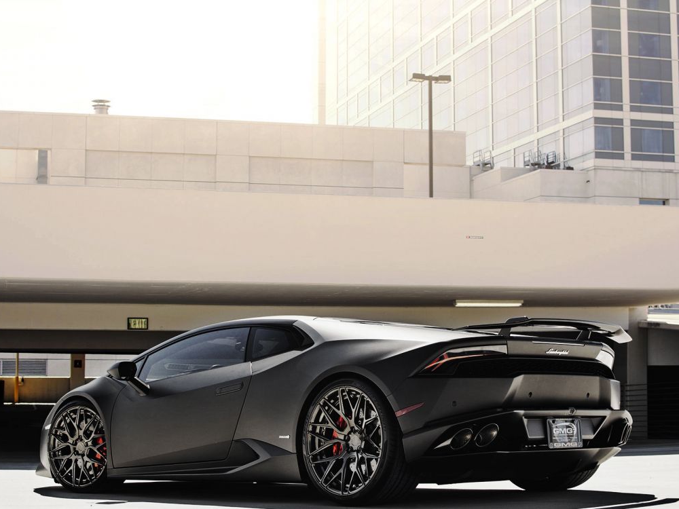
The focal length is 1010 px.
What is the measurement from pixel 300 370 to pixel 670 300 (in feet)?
50.8

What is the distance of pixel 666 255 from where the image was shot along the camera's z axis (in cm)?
1623

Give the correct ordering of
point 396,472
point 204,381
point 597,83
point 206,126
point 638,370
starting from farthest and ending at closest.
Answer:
point 597,83 → point 206,126 → point 638,370 → point 204,381 → point 396,472

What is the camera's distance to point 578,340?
20.6ft

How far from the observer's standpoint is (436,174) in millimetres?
34516

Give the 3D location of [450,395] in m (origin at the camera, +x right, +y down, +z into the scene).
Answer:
(0.62, 0.79, 5.67)

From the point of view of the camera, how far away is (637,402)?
23.6 metres

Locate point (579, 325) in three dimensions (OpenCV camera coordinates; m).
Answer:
(1.49, 0.44, 6.25)

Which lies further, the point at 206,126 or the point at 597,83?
the point at 597,83

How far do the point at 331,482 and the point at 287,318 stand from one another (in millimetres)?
1216

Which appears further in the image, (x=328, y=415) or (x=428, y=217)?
(x=428, y=217)

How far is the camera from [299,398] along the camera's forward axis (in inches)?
242

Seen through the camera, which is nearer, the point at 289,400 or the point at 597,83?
the point at 289,400

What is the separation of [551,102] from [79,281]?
1710 inches

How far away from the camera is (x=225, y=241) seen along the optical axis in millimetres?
14524

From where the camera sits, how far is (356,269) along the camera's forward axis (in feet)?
49.0

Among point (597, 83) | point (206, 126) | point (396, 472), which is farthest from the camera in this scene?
point (597, 83)

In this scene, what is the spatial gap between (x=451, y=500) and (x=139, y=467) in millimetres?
2193

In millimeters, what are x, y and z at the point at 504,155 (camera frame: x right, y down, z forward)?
(9612, -5783, 58705)

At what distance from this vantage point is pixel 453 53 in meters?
64.1

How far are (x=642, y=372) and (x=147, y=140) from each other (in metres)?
16.7

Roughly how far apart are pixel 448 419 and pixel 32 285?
10.8 meters

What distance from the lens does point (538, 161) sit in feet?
181
